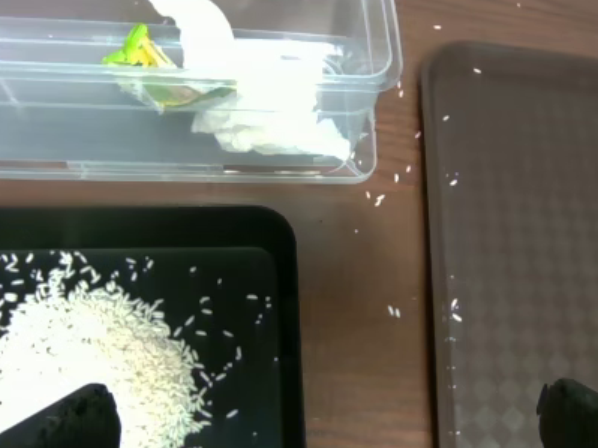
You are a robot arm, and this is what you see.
[request] Report the depth value at the spot at (426, 39). (Unit: inches) Format: JSON
[reply] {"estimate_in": 16.9}
[request] camera to the spot at (508, 306) distance pls
(Unit: inches) Format: JSON
[reply] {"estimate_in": 12.7}
[request] The spot at (225, 376) is how far from the camera? (Unit: inches) Format: JSON
[reply] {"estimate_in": 11.4}
[request] How long would a straight line from the spot at (388, 318) to the spot at (508, 306) be? (Unit: inches) Format: JSON
[reply] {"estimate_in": 3.3}
[request] What distance separates the spot at (225, 376) from the spot at (426, 39)? (Unit: inches) Format: JSON
[reply] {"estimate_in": 13.0}
